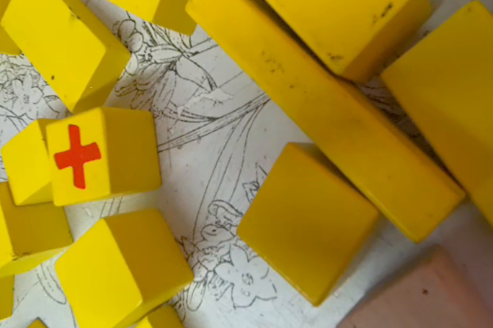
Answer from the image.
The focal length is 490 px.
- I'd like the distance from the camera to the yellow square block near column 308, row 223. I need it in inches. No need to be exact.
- Roughly 5 inches
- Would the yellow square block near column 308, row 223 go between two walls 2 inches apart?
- Yes
